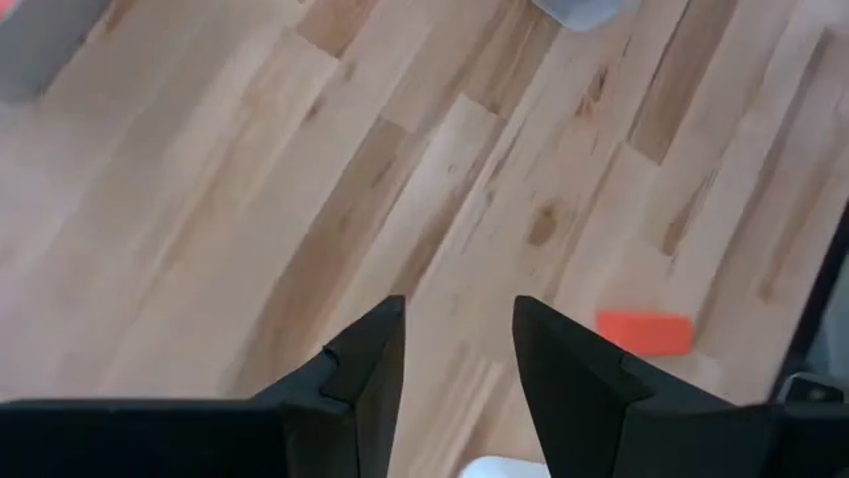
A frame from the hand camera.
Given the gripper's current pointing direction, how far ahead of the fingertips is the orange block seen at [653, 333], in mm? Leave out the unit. 181
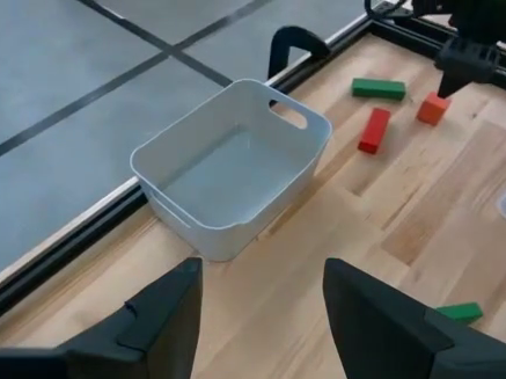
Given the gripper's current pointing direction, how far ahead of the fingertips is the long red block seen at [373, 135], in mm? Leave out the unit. 403
